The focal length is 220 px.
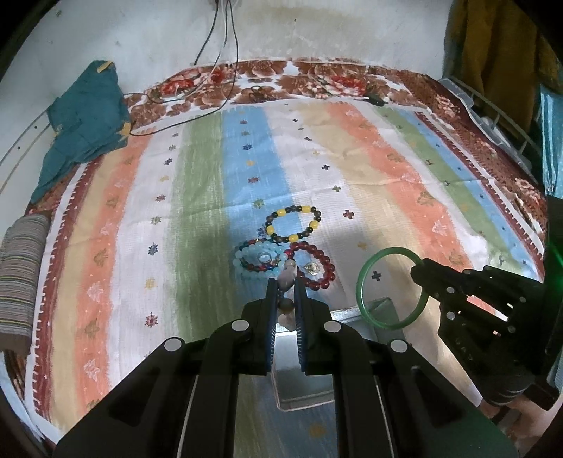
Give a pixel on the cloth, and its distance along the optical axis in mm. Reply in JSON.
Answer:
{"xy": [197, 197], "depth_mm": 372}

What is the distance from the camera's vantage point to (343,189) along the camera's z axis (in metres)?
0.384

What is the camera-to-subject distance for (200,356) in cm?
6.6

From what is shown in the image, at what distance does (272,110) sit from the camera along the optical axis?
56.3cm

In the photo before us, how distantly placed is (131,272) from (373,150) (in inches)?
22.10

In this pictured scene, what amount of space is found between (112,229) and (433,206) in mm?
653

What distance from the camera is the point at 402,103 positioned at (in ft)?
2.247

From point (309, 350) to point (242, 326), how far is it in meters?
0.028

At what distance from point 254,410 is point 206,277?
19.0 centimetres

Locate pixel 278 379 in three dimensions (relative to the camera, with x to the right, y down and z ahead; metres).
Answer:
(-0.007, 0.171, 0.210)

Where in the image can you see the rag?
[83, 116]

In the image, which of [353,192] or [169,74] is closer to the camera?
[353,192]

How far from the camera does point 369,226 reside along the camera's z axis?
0.341m

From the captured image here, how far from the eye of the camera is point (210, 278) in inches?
11.27

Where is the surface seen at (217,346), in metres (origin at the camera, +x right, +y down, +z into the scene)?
(-0.024, 0.041, 0.067)

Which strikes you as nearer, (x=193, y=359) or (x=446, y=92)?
(x=193, y=359)

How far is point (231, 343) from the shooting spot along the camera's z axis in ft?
0.227

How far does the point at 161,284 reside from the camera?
10.77 inches

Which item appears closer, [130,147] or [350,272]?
[350,272]
